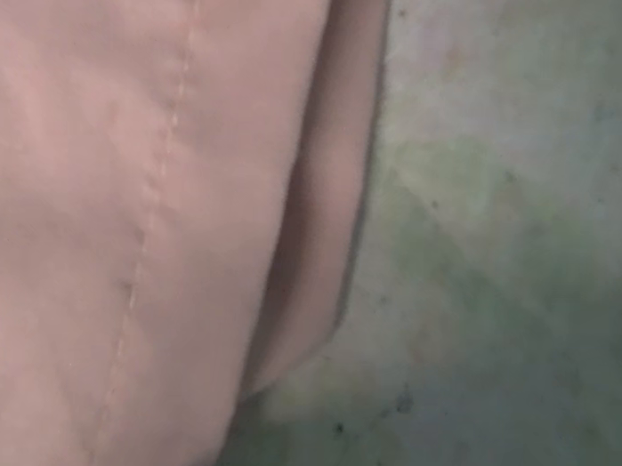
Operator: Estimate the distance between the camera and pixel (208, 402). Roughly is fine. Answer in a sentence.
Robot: I'd say 4 in.
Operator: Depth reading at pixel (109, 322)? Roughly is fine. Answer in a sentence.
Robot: It's 4 in away.
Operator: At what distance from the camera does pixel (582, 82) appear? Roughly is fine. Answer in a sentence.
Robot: I'd estimate 4 in.
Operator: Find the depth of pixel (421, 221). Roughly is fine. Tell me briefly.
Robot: Approximately 4 in.
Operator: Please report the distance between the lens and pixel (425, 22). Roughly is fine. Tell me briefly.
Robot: About 4 in from the camera.
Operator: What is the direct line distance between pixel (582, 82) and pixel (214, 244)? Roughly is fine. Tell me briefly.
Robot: Best guess: 2 in.
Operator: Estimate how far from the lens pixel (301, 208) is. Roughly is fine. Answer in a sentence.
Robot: It's roughly 4 in from the lens.
